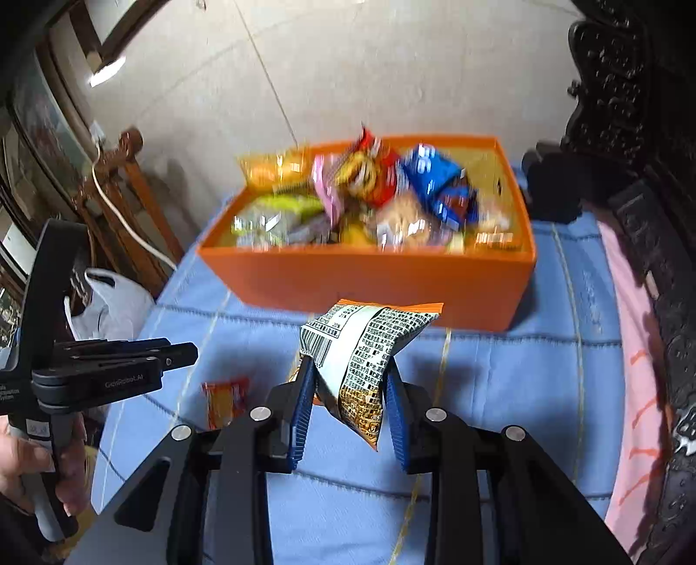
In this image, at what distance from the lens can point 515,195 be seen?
0.200m

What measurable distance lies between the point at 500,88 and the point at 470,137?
0.110m

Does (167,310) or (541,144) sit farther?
(167,310)

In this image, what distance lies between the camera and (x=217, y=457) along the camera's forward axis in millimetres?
61

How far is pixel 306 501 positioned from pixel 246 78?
0.591 meters

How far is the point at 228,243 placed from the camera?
310 mm

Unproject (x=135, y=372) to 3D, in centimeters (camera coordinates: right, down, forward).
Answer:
(-10.5, 3.8, 9.6)

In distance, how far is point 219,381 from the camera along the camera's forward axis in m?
0.296

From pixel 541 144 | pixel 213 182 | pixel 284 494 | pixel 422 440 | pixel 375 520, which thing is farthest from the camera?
pixel 213 182

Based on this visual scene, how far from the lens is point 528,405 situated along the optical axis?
0.193m

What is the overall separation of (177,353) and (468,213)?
0.841 ft

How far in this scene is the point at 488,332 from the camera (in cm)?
24.8

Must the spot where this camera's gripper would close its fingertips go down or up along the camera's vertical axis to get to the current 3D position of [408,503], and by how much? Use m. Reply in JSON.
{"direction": "down", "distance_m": 0.141}

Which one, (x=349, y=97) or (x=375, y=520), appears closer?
(x=375, y=520)

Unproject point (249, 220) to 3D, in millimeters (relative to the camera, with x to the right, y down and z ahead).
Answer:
(-115, -86, 286)

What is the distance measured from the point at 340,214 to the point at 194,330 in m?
0.278

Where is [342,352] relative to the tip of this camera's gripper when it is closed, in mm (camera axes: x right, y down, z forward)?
(-4, -12, -15)

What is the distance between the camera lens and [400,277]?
21.3 centimetres

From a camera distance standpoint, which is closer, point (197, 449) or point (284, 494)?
point (197, 449)

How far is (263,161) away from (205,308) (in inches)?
9.45

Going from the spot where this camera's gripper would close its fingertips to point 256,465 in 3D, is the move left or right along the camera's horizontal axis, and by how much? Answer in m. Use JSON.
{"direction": "left", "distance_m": 0.025}

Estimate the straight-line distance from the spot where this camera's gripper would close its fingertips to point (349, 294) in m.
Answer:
0.133

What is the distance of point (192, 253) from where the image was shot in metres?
0.492

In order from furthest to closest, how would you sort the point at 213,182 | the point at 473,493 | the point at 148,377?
the point at 213,182 → the point at 148,377 → the point at 473,493

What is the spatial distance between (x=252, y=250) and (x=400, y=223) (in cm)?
14.0

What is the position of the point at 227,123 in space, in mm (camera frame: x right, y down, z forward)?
(-241, -338, 408)

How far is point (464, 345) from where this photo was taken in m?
0.248
